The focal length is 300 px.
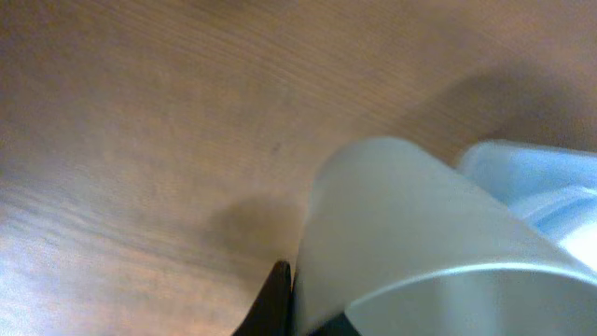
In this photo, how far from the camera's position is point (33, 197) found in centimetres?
20.7

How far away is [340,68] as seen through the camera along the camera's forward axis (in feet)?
0.71

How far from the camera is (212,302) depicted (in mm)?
257

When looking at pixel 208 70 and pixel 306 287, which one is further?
pixel 208 70

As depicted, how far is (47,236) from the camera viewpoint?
0.22 meters

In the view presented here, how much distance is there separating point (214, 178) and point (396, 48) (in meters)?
0.16

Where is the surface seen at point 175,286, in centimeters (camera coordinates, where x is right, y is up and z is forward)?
(-10.2, -9.6, 24.7)

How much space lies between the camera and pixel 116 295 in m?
0.24

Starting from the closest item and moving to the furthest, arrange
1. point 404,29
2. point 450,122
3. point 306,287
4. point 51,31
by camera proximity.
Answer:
point 306,287
point 51,31
point 404,29
point 450,122

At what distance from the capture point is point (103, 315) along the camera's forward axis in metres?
0.24

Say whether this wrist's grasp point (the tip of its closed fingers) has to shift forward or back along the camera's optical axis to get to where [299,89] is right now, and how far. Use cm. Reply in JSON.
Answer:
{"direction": "forward", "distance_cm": 11.9}

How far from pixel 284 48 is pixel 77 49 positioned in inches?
5.00

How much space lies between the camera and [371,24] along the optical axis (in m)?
0.21

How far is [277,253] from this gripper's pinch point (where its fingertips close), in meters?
0.16

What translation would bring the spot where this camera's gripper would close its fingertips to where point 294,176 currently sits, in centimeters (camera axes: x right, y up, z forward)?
(-0.3, 2.7, 13.7)

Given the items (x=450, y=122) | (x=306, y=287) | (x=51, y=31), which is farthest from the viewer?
(x=450, y=122)

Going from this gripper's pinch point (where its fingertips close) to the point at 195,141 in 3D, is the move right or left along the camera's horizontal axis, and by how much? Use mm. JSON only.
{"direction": "left", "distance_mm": 73}

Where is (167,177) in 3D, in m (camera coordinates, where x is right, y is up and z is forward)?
(-0.095, -0.007, 0.217)

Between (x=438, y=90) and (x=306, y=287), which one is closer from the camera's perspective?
(x=306, y=287)

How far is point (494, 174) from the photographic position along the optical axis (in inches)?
9.68

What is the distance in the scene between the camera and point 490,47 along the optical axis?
0.747 ft

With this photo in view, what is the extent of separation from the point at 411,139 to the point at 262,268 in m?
0.16

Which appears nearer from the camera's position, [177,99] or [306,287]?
[306,287]

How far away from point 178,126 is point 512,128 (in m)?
0.26

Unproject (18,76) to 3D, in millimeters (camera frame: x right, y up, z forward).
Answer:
(-171, 56, 182)

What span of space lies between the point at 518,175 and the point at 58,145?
1.122 ft

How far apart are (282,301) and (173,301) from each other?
8.86 inches
